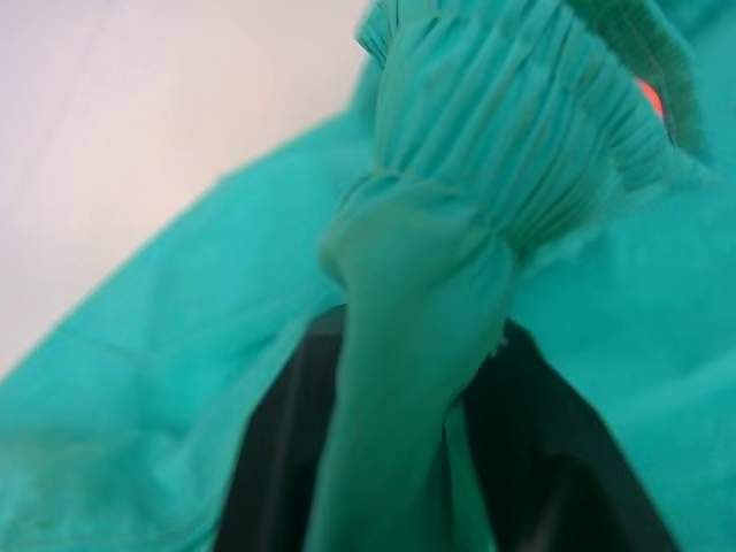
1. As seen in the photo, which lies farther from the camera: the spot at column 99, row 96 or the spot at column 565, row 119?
spot at column 99, row 96
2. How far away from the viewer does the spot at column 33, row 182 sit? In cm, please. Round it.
24
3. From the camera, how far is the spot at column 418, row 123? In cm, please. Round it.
7
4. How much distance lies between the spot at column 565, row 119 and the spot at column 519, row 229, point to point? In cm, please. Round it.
2
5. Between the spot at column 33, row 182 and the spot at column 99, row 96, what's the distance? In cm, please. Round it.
6
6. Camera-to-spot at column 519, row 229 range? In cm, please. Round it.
7
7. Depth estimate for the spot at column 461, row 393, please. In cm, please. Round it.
6
